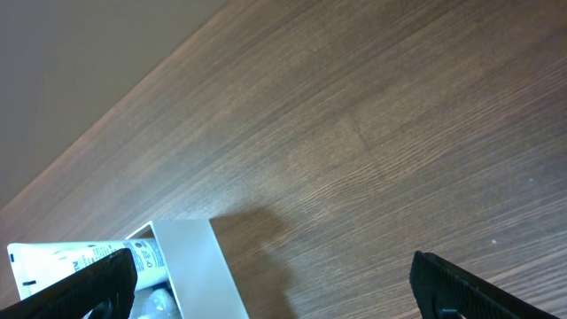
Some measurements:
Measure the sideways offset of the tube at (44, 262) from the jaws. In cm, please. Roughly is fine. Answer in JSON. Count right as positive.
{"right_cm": -20}
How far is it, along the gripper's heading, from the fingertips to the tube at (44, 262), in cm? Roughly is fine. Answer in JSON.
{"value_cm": 11}
